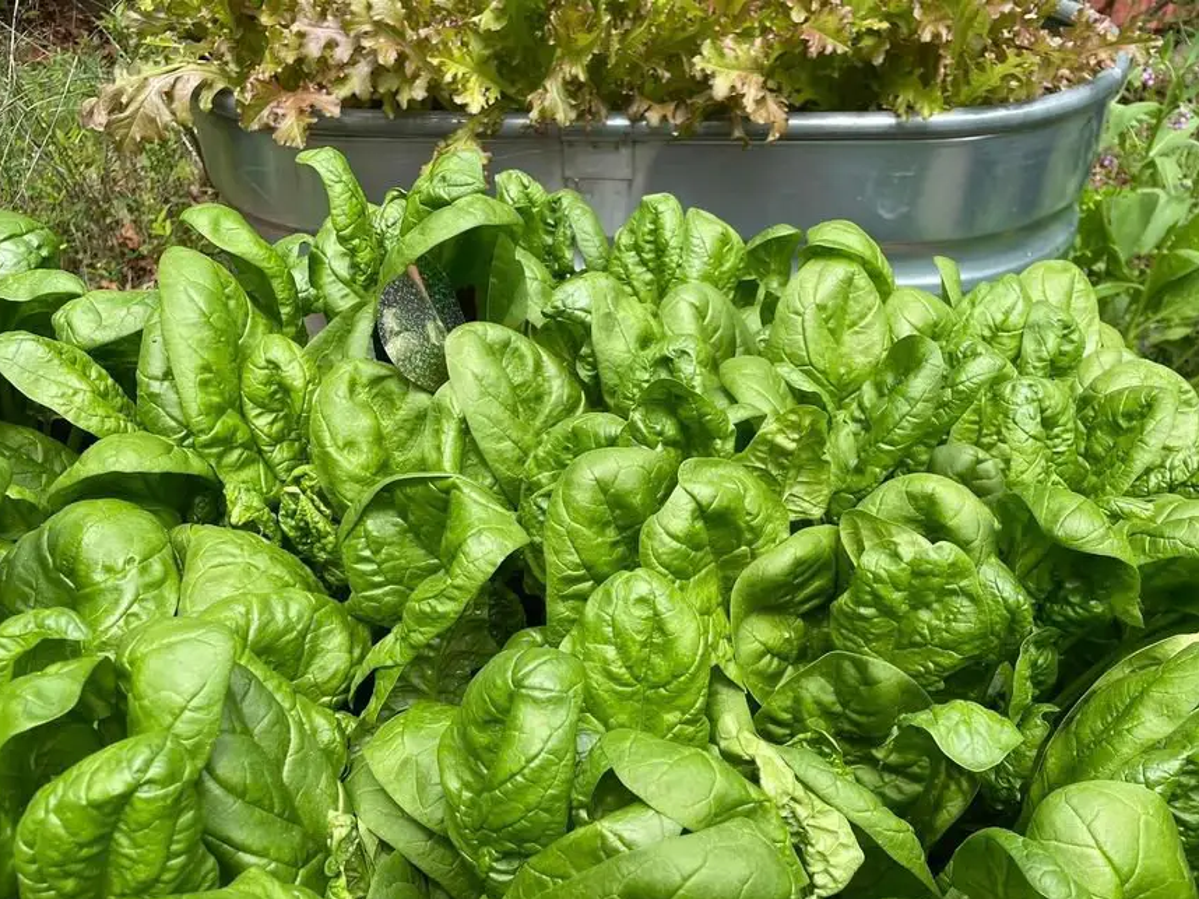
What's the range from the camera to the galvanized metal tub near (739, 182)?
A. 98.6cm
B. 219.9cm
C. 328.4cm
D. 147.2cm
B.
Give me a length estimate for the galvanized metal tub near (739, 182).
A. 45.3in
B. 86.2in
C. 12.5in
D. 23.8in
A.
